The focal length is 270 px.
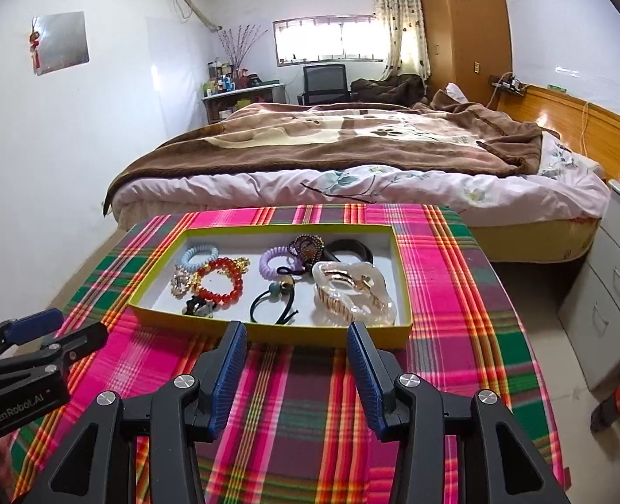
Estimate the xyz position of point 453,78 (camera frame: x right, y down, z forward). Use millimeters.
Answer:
(1117, -1328, 1558)

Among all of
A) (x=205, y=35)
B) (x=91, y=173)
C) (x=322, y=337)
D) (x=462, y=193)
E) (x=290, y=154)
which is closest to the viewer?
(x=322, y=337)

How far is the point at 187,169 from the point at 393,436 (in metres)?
0.87

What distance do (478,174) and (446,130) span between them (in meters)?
0.66

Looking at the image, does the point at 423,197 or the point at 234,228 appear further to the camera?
the point at 423,197

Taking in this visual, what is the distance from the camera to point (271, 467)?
5.69 inches

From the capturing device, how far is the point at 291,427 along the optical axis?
0.17 meters

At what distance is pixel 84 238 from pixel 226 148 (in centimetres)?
100.1

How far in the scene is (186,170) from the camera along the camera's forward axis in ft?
2.49

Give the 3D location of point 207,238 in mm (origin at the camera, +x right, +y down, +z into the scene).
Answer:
(-142, -19, 357)

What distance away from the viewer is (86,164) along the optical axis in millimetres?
1086

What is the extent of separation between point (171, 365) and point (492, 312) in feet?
1.07

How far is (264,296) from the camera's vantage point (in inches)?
11.08

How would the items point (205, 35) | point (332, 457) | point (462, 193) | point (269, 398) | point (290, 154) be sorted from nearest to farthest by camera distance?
point (332, 457) → point (269, 398) → point (462, 193) → point (290, 154) → point (205, 35)

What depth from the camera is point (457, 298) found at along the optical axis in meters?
0.26

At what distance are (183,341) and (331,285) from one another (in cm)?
15.7

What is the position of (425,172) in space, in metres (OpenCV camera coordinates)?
(0.308, -0.210, 0.656)

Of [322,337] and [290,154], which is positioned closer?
[322,337]

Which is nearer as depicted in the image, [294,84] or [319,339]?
[319,339]

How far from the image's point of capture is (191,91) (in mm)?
2033

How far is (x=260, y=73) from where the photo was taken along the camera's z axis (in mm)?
2405

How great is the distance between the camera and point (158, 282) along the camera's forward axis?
294 mm

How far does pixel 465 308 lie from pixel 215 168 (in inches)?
29.64
